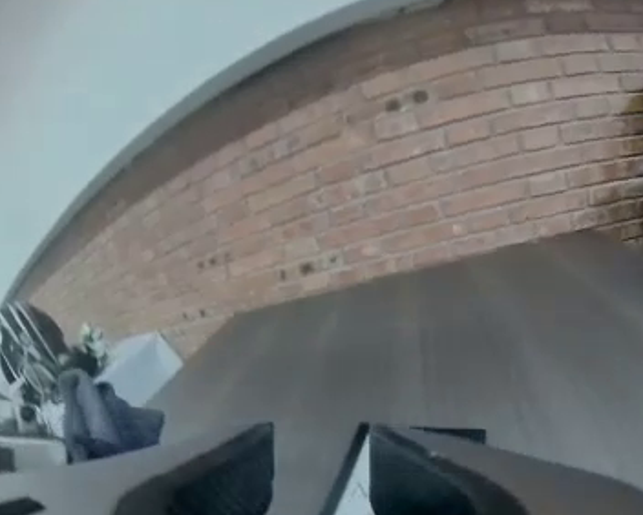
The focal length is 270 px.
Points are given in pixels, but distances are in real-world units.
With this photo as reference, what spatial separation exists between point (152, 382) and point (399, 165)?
4.072 ft

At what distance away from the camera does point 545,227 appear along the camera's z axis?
639mm

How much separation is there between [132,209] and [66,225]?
57.9cm

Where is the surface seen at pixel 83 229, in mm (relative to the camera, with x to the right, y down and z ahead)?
(-1178, -173, 1123)

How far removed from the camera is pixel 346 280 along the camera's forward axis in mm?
839

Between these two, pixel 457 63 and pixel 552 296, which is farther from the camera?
pixel 457 63

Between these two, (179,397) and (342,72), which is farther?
(342,72)

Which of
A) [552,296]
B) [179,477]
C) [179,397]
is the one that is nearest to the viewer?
[179,477]

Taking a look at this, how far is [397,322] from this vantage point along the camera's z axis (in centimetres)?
53.7

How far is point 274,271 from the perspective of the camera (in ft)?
2.946

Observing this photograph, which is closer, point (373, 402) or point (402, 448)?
point (402, 448)

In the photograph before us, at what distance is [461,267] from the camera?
669 millimetres

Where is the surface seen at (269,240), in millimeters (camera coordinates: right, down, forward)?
(-165, -57, 872)

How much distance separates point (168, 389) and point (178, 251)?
56.8 cm

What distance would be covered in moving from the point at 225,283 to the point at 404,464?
96.8cm

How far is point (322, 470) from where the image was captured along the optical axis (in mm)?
269

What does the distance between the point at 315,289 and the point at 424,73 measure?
0.683m

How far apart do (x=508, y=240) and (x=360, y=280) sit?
1.440 ft

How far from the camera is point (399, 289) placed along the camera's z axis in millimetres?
683

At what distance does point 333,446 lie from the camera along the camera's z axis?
0.299 m

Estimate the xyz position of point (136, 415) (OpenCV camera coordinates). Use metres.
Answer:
(-0.146, 0.119, 0.168)

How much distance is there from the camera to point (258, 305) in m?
0.956

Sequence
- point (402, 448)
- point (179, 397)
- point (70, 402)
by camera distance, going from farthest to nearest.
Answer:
point (179, 397)
point (70, 402)
point (402, 448)
